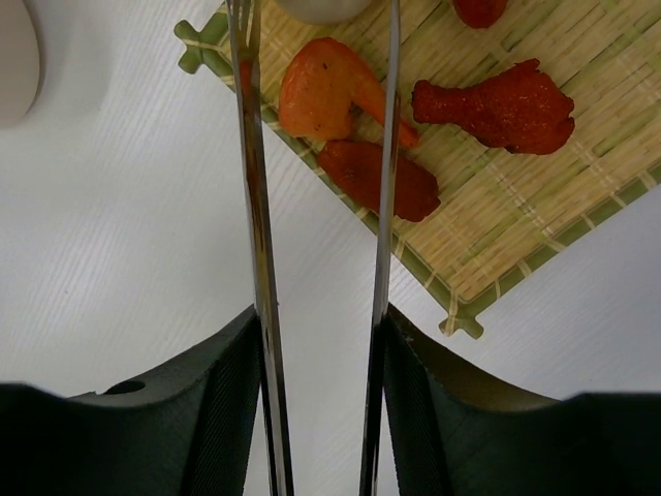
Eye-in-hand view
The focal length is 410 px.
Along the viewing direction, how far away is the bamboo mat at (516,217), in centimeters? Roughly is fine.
About 21 centimeters

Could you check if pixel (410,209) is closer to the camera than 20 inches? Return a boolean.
True

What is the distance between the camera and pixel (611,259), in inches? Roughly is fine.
About 9 inches

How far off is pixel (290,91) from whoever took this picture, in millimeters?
About 192 millimeters

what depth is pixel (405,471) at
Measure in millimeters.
About 99 millimeters

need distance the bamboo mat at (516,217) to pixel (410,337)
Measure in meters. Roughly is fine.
About 0.14 meters

